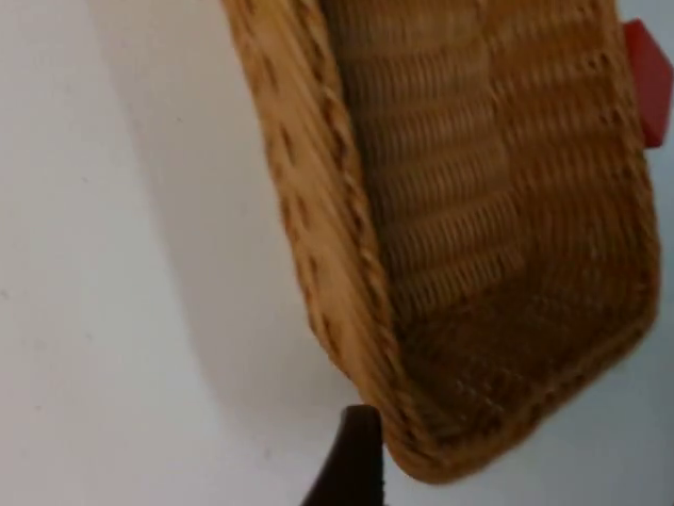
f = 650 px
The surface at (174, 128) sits 22.8 centimeters from the camera.
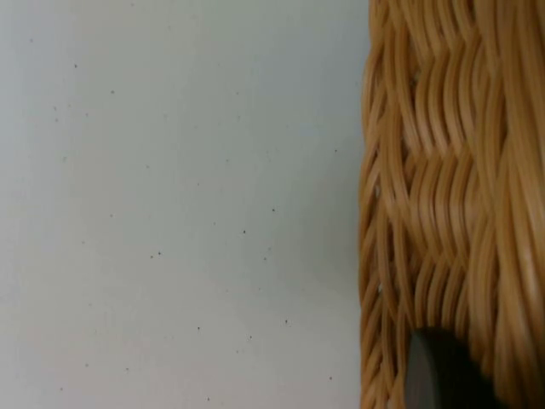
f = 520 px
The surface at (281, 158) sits 19.7 centimeters from the camera.
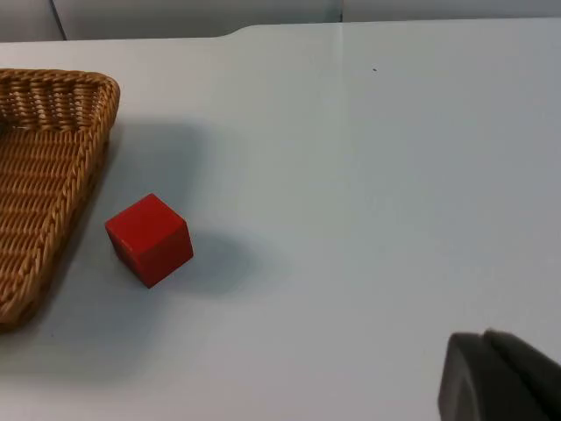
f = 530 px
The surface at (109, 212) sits 51.9 centimeters from the camera.
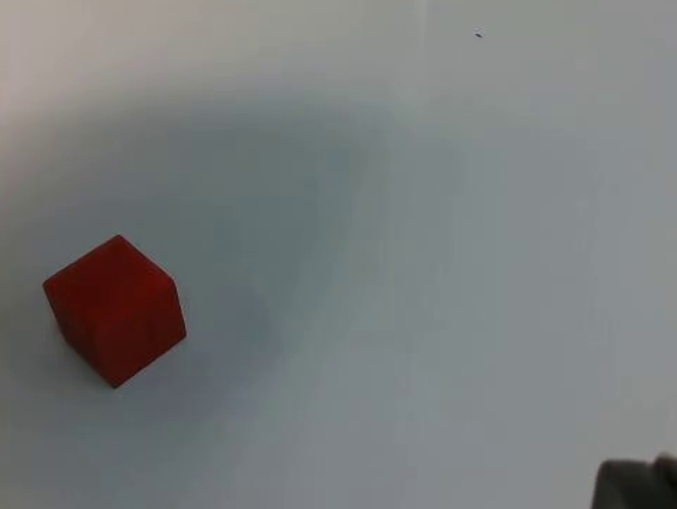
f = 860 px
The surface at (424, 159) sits 57.8 centimeters from the camera.
